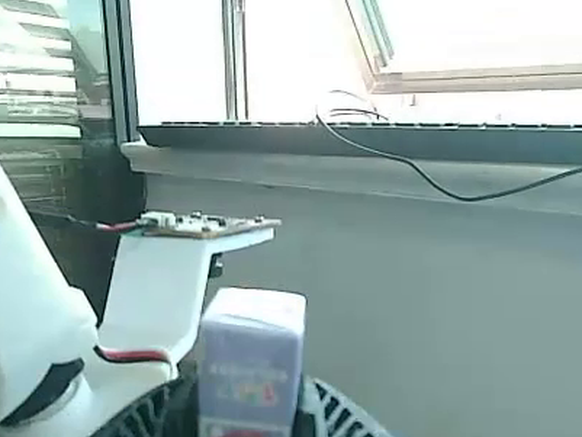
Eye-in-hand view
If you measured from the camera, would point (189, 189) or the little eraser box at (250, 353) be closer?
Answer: The little eraser box at (250, 353)
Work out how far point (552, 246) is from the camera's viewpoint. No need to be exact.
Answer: 45 centimeters
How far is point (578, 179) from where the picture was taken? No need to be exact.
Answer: 41 centimeters
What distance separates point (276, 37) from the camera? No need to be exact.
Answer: 94 centimeters
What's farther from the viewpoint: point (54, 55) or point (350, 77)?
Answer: Point (350, 77)
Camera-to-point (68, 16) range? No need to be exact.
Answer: 74 centimeters
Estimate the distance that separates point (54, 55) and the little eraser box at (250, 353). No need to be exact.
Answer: 70 centimeters
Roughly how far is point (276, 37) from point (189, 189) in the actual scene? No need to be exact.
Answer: 33 centimeters
